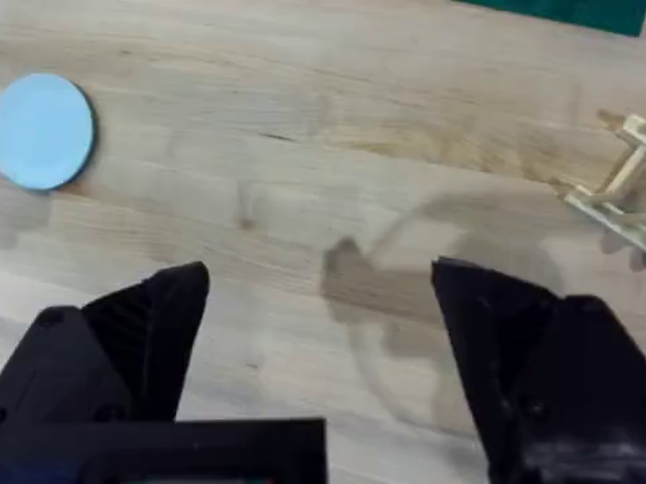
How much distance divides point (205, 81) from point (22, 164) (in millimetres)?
204

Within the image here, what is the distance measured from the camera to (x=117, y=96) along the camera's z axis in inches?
18.61

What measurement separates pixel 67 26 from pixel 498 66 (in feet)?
1.349

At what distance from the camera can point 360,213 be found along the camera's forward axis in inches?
17.15

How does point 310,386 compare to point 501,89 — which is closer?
point 501,89

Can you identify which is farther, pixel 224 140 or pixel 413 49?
pixel 224 140

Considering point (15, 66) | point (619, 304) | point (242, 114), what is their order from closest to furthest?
point (619, 304) < point (242, 114) < point (15, 66)

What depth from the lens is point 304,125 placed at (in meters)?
0.443

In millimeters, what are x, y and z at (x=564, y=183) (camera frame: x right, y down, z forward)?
(199, -48, 408)

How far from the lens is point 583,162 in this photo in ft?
1.329

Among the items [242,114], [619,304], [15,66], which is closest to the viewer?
[619,304]

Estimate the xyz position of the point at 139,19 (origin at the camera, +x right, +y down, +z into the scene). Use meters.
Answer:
(-0.177, -0.215, 0.468)

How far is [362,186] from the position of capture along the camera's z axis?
435 millimetres

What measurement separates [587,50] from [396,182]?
0.187 meters

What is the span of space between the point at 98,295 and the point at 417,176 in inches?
12.76

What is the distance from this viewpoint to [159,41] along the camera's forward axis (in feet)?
1.526

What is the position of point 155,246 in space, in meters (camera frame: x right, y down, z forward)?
(-0.160, 0.004, 0.468)

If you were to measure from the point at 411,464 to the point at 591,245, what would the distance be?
9.44 inches

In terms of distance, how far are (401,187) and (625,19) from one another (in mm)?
222

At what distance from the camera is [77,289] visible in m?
0.483

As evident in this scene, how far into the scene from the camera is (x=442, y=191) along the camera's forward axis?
424 millimetres

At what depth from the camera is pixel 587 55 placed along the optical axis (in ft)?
1.324

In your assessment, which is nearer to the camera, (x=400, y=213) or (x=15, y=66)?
(x=400, y=213)
